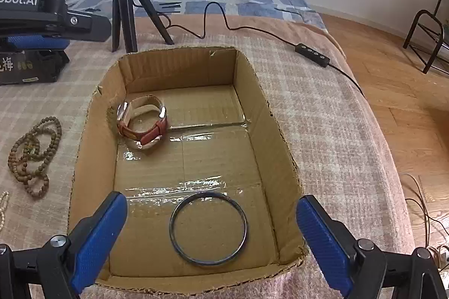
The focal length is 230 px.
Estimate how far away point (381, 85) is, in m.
0.899
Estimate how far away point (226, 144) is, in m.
0.262
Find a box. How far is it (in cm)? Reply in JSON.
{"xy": [223, 142], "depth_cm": 26.4}
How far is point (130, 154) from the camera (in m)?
0.253
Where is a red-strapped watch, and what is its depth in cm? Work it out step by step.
Pixel: (131, 110)
Endpoints: (118, 130), (166, 115)
Span in the image = sqrt((166 - 118)^2 + (130 - 115)^2) = 50 px
True span: about 5.8 cm
Distance from the camera = focal length * true span / span in the image = 230 * 5.8 / 50 = 26.7 cm
